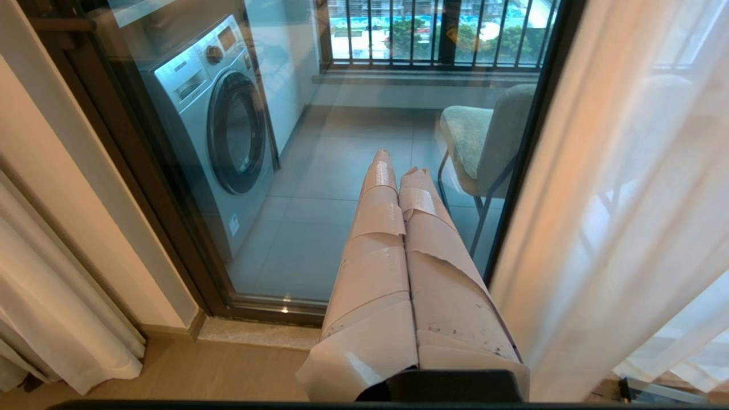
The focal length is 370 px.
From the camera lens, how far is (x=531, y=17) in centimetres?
58.1

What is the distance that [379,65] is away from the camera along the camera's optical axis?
2.237ft

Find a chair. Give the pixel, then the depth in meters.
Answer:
[484,136], 0.742 meters

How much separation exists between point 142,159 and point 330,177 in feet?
1.43

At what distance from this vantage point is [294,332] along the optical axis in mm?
1252

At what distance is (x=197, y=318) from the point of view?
1262 millimetres

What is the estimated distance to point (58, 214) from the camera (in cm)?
88.0

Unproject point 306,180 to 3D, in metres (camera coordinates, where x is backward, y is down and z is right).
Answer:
(-0.910, -0.082, -0.144)

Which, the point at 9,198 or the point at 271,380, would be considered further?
the point at 271,380

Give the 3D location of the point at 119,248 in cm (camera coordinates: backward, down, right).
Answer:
(-95.4, 8.8, -63.8)

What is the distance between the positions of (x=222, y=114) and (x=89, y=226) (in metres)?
0.45

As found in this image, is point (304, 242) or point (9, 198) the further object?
point (304, 242)

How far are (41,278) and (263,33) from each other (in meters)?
0.77

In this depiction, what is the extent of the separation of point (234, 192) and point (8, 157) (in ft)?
1.51

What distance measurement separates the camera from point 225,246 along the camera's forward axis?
1133mm

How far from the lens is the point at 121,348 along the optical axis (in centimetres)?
111.4

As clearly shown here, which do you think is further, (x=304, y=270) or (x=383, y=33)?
(x=304, y=270)

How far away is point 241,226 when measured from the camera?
42.10 inches
